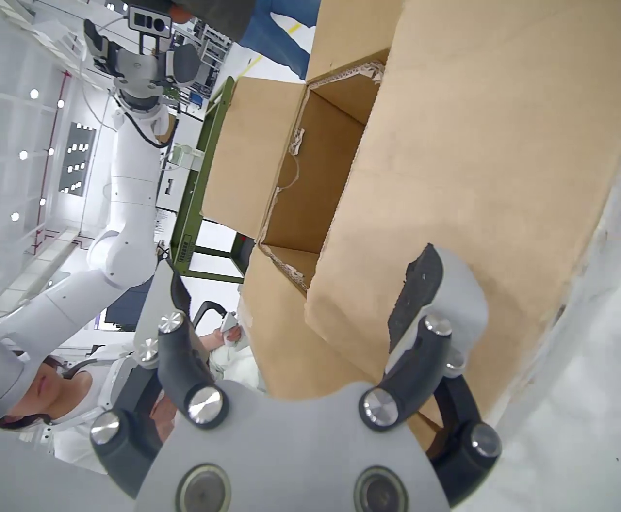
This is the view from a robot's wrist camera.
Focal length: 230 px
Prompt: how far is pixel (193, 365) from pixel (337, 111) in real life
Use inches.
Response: 14.1 inches.

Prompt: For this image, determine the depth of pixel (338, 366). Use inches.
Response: 6.8 inches.

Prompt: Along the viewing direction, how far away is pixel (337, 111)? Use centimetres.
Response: 32.9 centimetres.

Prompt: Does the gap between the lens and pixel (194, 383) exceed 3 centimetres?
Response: Yep.

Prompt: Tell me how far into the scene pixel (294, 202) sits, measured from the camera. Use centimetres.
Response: 34.6 centimetres.

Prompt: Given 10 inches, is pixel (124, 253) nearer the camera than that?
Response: Nope.

